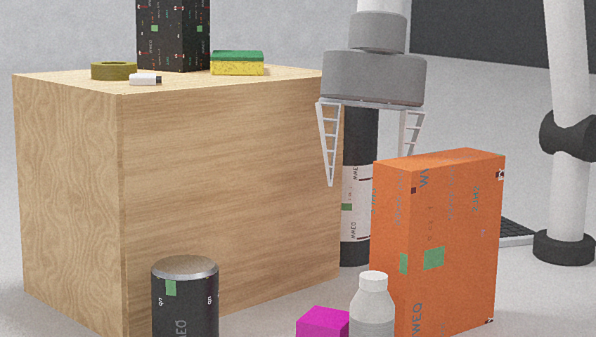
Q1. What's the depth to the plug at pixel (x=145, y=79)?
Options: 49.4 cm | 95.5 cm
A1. 95.5 cm

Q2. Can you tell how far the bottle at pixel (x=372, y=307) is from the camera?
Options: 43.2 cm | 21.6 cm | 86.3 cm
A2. 86.3 cm

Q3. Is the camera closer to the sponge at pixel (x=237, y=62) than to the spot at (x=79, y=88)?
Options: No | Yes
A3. No

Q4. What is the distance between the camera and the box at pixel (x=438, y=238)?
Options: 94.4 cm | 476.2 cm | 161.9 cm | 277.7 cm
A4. 94.4 cm

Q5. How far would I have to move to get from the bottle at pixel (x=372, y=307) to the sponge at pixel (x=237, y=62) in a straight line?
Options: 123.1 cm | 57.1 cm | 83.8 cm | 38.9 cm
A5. 38.9 cm

